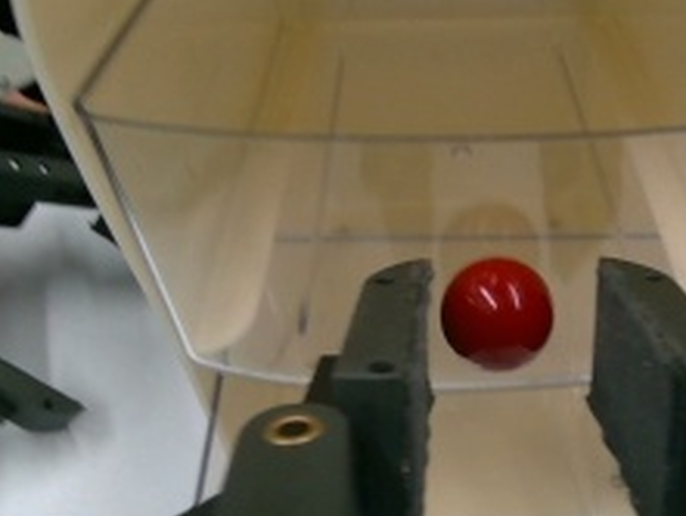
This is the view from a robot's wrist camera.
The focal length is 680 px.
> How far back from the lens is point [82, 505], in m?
About 0.242 metres.
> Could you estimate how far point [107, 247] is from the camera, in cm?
The depth is 33.9 centimetres.
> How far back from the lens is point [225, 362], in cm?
Roughly 14.8 centimetres from the viewpoint.
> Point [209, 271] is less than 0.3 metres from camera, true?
Yep.
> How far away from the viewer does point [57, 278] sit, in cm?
Depth: 32.7 centimetres.
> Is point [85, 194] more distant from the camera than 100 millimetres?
Yep.
